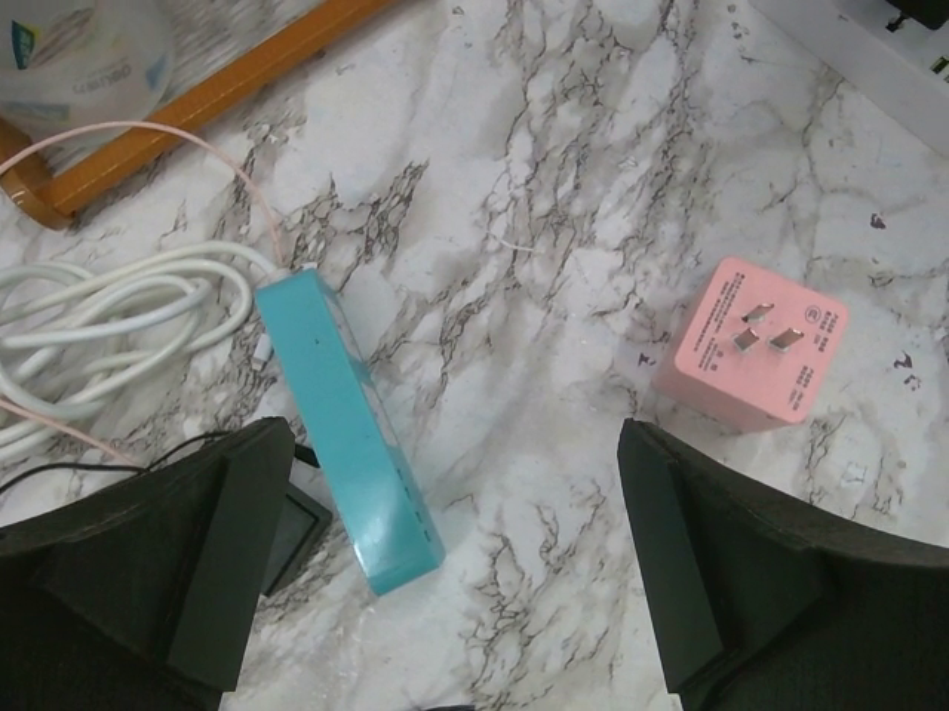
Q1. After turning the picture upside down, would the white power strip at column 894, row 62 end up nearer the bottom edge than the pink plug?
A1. yes

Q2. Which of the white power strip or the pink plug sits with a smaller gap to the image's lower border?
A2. the pink plug

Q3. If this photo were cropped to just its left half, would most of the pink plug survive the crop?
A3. no

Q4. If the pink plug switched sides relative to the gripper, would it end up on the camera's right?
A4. no

